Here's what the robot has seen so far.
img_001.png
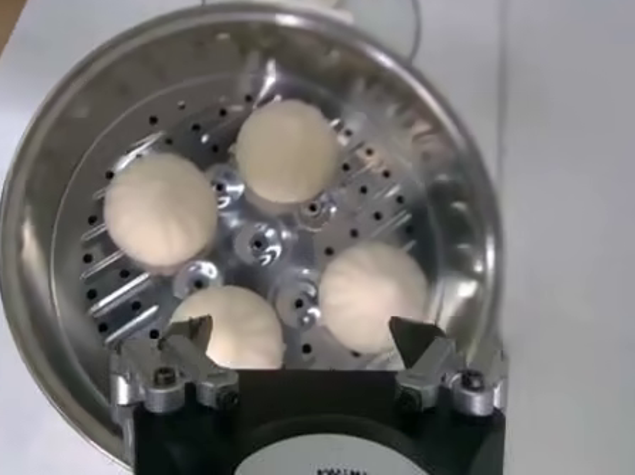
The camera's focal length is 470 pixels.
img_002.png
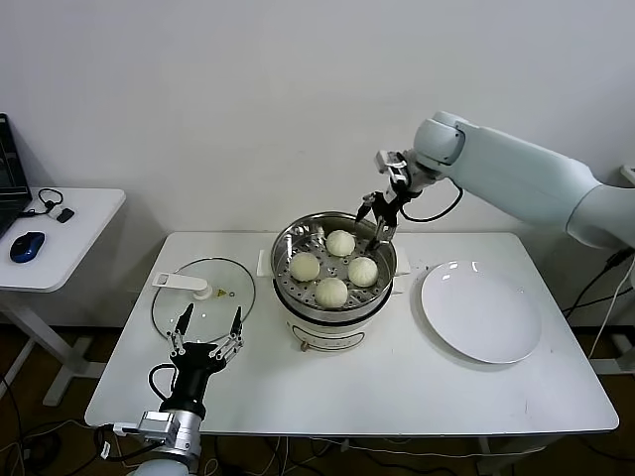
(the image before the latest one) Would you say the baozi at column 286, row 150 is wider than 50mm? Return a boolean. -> true
